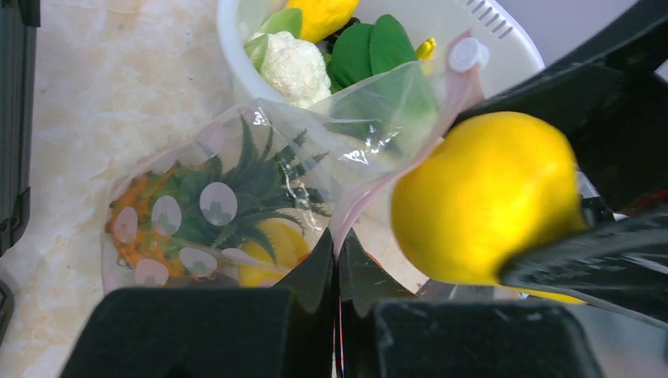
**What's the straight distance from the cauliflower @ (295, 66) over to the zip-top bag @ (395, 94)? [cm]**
17.5cm

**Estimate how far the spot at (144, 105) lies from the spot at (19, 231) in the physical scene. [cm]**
16.0cm

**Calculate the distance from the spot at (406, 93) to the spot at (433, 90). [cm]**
1.5cm

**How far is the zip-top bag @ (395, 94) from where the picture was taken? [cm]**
17.3cm

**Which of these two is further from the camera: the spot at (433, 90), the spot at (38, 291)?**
the spot at (38, 291)

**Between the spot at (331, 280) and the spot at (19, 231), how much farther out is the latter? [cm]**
15.1cm

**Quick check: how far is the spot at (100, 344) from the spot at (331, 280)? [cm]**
6.7cm

